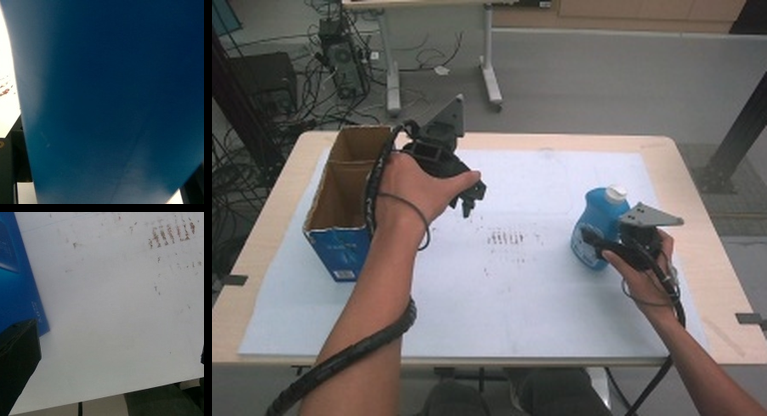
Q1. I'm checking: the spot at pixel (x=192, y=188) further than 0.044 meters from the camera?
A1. Yes

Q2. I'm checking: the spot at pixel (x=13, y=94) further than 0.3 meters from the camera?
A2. No

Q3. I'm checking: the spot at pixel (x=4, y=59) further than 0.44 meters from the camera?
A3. No

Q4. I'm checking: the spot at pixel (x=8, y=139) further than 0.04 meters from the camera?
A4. Yes

